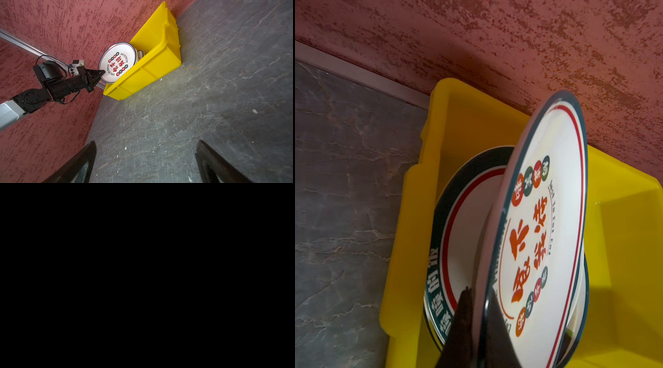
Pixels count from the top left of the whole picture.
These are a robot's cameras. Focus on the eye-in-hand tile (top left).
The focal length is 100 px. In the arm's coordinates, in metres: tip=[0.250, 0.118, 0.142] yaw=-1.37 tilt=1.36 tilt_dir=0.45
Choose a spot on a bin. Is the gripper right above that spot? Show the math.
Bin: at (152, 69)
Going straight down, the gripper lands at: (208, 166)
Offset right in the image ≈ -0.045 m
Offset up in the image ≈ 0.234 m
Image right, in the arm's axes = (cos(yaw), sin(yaw)) = (cos(-1.37), sin(-1.37)) = (0.199, -0.980)
Image up, in the arm's axes = (-sin(yaw), cos(yaw)) = (0.980, 0.199)
Move = offset right × image right + offset up × image up = -0.045 × (0.199, -0.980) + 0.234 × (0.980, 0.199) = (0.220, 0.091) m
Target = tip + move = (0.250, 0.118) + (0.220, 0.091) = (0.470, 0.209) m
Distance to move = √(0.220² + 0.091²) = 0.238 m
Lined up (within 0.02 m)? 0.238 ≥ 0.02, so no
